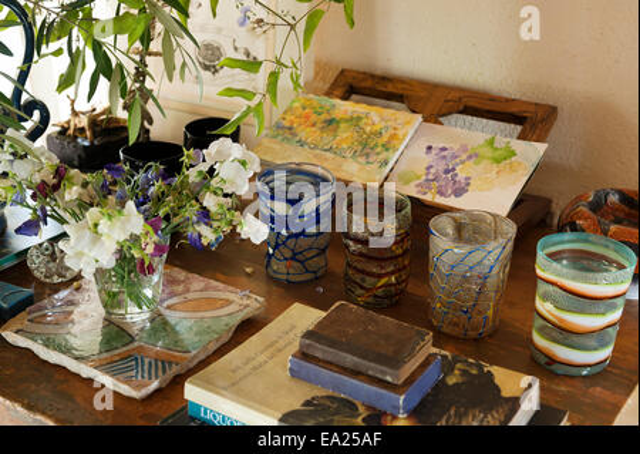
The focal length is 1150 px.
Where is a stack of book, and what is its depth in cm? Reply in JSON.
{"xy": [312, 403], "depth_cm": 84.6}
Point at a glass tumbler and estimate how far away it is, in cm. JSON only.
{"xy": [579, 301], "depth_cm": 90.1}
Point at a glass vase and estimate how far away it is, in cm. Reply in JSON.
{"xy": [468, 271], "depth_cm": 94.8}
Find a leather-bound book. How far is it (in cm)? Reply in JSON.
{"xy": [367, 383], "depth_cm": 83.9}
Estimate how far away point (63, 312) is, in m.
0.981
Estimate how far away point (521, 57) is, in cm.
114.0
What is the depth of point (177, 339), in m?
0.945
